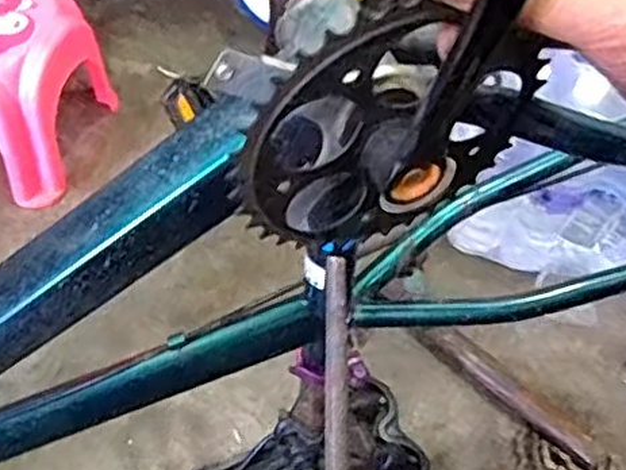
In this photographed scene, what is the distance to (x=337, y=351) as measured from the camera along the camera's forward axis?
33.9 cm

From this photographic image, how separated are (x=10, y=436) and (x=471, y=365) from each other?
52.8cm

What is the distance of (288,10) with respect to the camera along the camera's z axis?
0.376 metres

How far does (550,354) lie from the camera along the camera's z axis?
90.2 centimetres

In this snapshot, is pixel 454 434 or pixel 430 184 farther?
pixel 454 434

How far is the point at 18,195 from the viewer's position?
91.8cm

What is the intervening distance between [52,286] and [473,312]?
0.292 m

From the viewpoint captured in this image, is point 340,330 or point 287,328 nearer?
point 340,330

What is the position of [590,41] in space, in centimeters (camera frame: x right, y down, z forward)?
(9.4, -6.5, 28.2)

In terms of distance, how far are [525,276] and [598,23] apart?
2.418ft

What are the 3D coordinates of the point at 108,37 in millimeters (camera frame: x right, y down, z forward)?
(-304, -293, 1161)

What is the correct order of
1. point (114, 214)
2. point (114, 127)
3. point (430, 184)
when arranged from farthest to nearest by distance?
point (114, 127)
point (114, 214)
point (430, 184)

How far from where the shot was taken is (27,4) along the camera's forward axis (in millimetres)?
906

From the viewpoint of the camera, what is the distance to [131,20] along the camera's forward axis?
1175mm

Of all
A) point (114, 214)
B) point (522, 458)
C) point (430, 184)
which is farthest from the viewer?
point (522, 458)

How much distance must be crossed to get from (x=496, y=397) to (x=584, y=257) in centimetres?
22.6

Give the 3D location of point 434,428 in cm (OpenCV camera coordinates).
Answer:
(12.9, 20.8, 82.7)

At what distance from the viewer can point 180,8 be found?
3.948ft

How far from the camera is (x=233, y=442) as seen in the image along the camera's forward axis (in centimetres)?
77.9

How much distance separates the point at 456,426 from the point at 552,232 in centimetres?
28.0

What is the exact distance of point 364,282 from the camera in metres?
0.556

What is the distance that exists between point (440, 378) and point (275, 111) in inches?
24.35

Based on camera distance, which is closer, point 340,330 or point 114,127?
point 340,330
